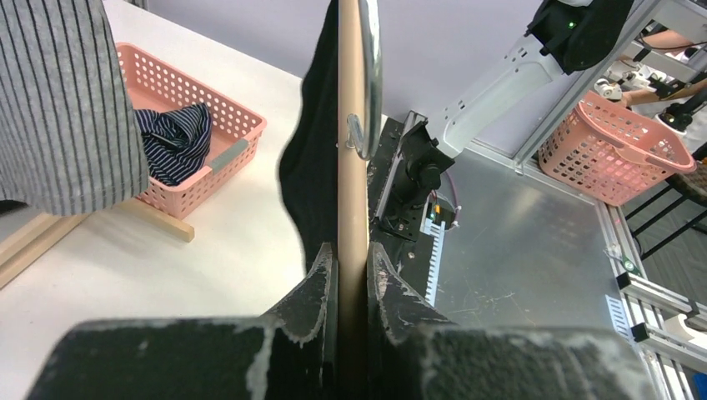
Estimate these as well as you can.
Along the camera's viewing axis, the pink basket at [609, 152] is 31 inches out.
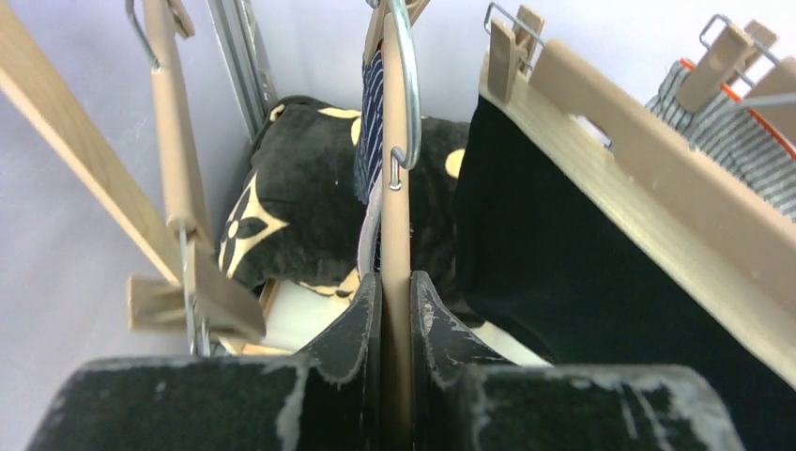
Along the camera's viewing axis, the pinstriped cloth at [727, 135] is 10 inches out.
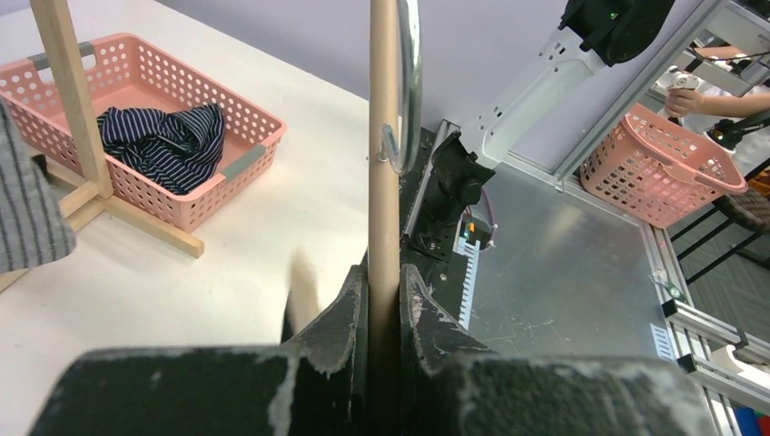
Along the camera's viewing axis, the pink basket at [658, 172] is 32 inches out.
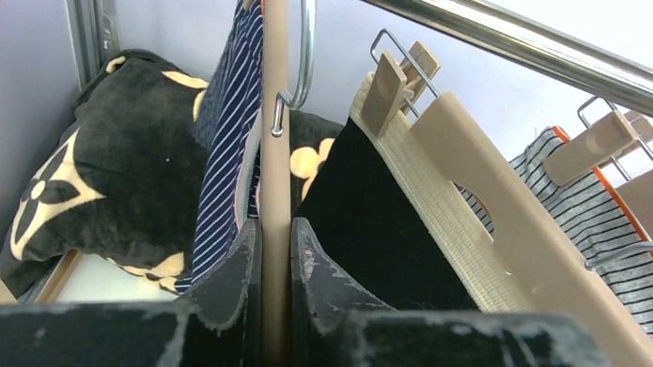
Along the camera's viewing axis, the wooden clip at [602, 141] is 9 inches out.
